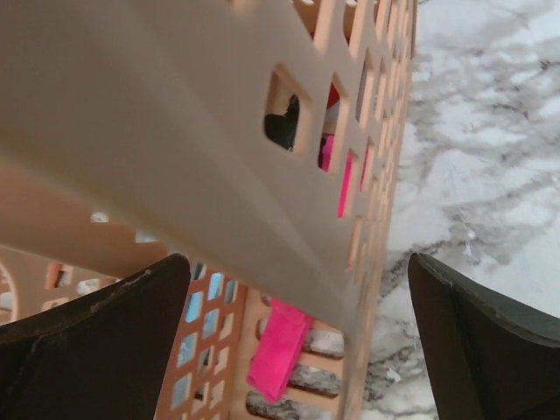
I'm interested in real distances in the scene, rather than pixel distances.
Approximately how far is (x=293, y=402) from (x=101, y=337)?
0.181 m

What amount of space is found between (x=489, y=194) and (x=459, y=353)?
13.9 centimetres

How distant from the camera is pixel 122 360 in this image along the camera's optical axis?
0.100 metres

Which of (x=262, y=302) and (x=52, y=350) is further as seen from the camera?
(x=262, y=302)

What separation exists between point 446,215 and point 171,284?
0.156 meters

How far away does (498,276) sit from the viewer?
0.202 metres

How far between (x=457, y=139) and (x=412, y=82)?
43 millimetres

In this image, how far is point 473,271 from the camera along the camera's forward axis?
206mm

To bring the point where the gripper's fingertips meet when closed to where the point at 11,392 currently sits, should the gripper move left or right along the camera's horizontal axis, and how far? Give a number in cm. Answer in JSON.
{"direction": "left", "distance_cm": 5.2}

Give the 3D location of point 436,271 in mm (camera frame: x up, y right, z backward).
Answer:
(-20, 49, -115)

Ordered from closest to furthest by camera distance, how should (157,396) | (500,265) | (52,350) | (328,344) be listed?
(52,350), (157,396), (500,265), (328,344)

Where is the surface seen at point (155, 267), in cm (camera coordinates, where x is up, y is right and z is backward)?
(-1.9, -4.0, -12.6)

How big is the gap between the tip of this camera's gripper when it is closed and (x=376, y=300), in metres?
0.089

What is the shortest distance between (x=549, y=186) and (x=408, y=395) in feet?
0.475

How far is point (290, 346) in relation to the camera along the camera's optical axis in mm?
220

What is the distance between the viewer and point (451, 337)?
0.100 metres

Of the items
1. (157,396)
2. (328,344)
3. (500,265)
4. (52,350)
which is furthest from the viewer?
(328,344)

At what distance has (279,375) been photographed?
0.217 metres

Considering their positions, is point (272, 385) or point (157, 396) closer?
point (157, 396)

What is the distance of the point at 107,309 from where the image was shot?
94 millimetres

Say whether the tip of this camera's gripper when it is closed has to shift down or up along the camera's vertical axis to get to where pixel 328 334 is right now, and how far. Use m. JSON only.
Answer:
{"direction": "down", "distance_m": 0.057}

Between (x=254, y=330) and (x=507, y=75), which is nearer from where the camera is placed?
(x=507, y=75)

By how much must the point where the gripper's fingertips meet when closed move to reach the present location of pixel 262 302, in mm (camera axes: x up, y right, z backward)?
(-38, -19, -92)

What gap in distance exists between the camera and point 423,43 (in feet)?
0.711

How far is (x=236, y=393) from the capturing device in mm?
250

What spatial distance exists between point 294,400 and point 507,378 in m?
0.191

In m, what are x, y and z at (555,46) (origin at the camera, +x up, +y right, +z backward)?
(0.091, 0.152, -0.194)
